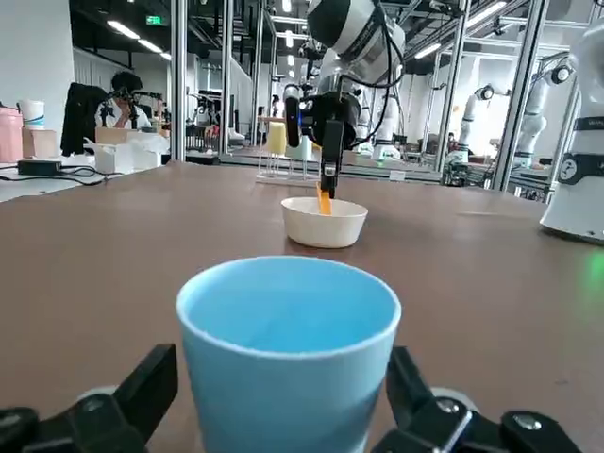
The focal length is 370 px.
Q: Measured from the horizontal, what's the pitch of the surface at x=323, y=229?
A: 81 deg
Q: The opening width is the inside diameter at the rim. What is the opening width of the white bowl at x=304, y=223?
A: 0.100 m
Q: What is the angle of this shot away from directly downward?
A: 76 deg
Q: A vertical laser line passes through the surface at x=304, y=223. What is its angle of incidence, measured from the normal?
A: 79 deg
